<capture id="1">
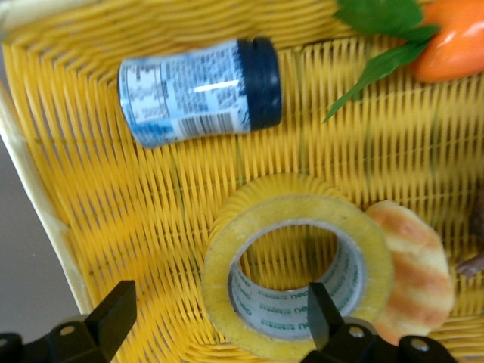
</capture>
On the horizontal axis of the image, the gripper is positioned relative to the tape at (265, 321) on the left.
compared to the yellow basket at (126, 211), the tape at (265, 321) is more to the right in this shot.
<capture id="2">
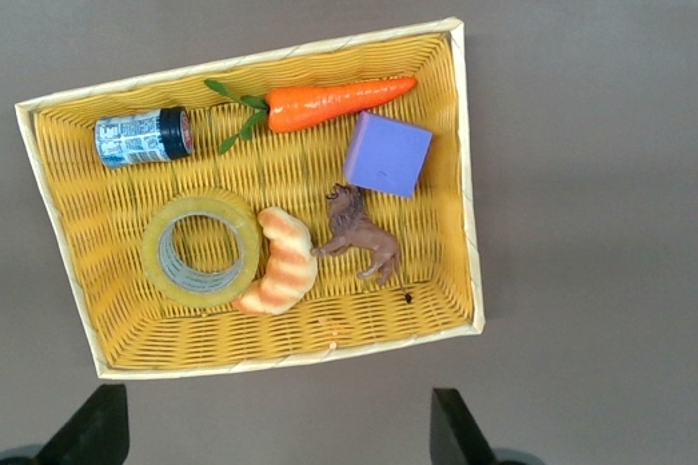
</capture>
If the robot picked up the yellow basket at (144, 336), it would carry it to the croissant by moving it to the right in the frame.
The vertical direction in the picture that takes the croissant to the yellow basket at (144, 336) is down.
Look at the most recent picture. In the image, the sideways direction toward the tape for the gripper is left.
